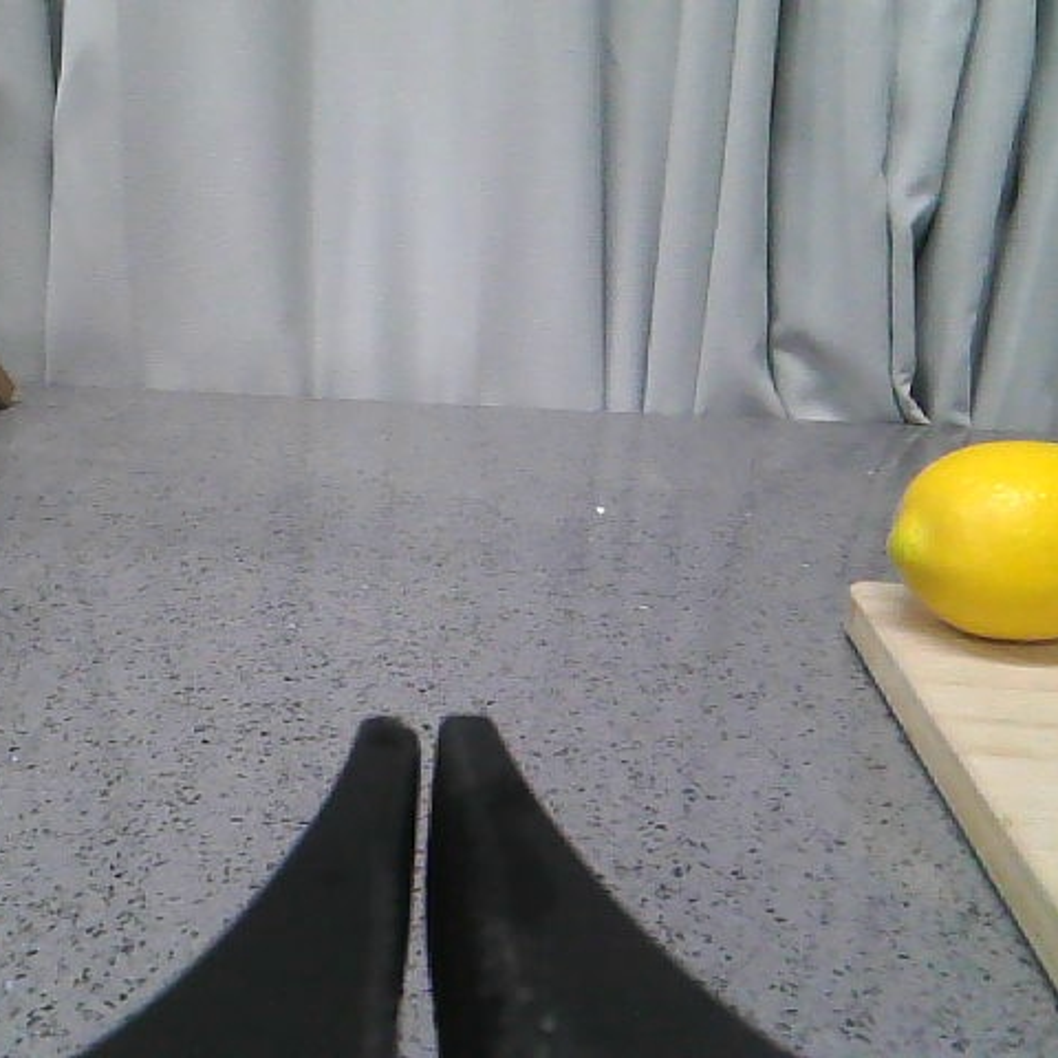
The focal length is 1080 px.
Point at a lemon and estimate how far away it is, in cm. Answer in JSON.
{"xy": [1012, 530], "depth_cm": 33.3}
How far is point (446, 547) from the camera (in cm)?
47.8
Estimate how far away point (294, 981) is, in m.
0.065
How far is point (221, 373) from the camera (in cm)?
73.5
